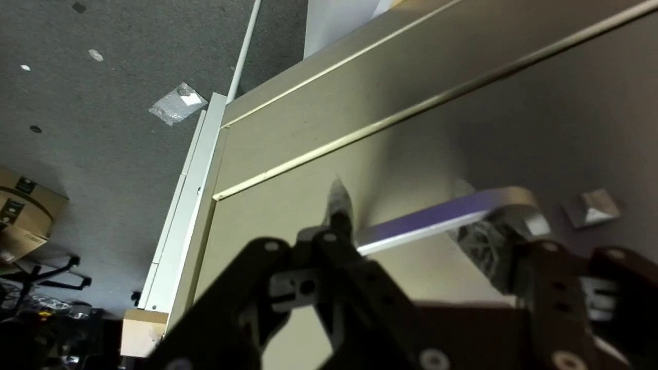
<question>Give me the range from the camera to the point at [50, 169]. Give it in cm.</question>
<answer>190.7 centimetres.</answer>
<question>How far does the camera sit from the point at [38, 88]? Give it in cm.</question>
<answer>148.3 centimetres.</answer>
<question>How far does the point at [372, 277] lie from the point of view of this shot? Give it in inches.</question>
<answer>3.8 inches.</answer>
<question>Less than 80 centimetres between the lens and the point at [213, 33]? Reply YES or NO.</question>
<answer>NO.</answer>
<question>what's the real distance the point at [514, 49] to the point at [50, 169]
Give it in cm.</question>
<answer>227.8 centimetres.</answer>
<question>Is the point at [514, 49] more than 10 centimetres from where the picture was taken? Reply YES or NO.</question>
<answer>YES.</answer>
